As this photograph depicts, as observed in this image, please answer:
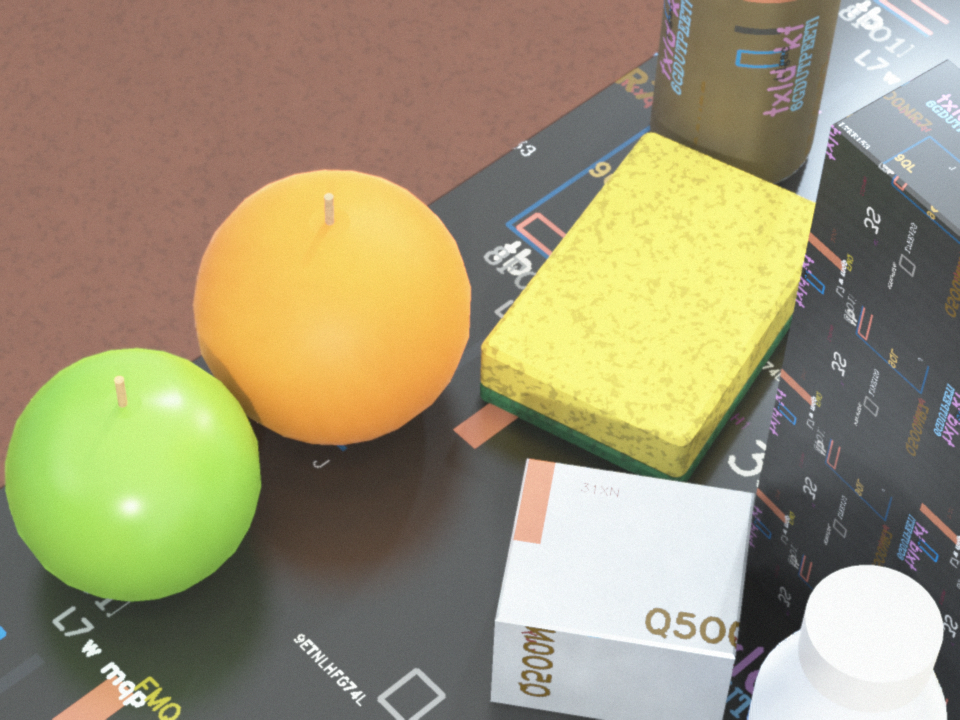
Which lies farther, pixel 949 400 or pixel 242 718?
pixel 242 718

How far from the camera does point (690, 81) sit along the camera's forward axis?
0.712 metres

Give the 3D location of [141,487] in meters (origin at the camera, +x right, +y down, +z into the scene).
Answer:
(-0.087, 0.033, 0.598)

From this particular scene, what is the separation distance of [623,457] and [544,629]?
0.092 metres

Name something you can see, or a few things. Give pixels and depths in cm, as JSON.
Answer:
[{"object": "sponge", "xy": [653, 311], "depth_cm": 68.1}]

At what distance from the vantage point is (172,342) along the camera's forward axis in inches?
62.00

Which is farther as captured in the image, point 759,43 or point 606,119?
point 606,119

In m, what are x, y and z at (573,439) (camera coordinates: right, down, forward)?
(0.027, 0.023, 0.678)

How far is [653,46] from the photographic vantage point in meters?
1.765

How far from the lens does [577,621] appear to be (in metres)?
0.593

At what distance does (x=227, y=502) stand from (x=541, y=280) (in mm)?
128

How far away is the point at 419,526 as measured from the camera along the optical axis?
661 mm

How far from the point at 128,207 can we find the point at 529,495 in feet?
3.527

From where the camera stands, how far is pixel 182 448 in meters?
0.604

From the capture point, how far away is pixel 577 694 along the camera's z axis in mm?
615

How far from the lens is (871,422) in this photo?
0.560 meters

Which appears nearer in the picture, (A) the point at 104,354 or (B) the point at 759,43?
(A) the point at 104,354

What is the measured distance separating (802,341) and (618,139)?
0.669ft
